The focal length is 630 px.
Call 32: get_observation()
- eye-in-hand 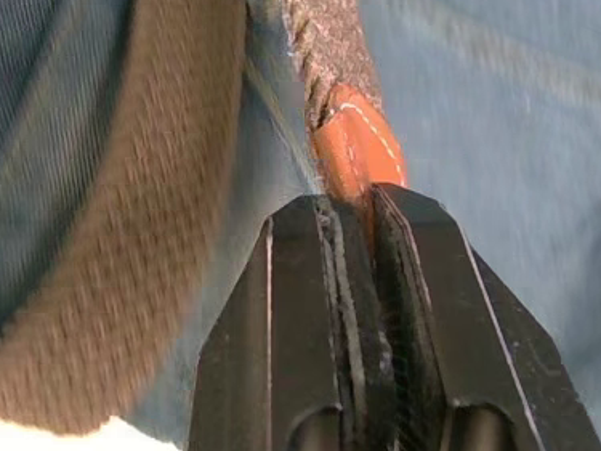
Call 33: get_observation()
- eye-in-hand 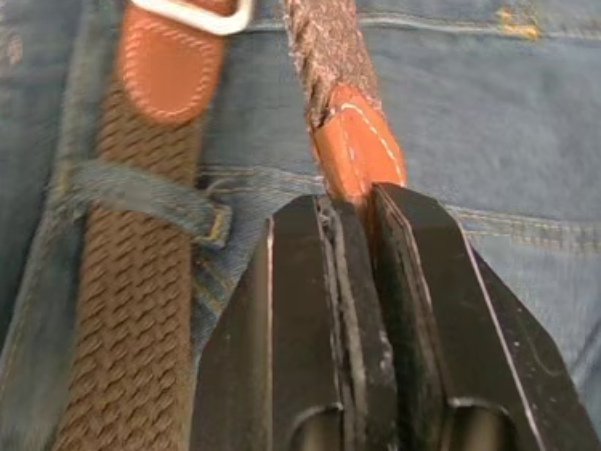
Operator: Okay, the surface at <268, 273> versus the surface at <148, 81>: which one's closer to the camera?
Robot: the surface at <268, 273>
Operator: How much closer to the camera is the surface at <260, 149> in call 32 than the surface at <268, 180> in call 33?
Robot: 1.3 inches
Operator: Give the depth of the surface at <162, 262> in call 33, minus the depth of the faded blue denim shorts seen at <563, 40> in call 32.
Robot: -1.9 inches
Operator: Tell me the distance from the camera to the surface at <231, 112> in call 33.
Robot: approx. 8.0 inches
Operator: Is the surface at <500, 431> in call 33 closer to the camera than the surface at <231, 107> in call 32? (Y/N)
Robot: Y
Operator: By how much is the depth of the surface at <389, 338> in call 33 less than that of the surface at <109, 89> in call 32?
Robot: 3.1 inches
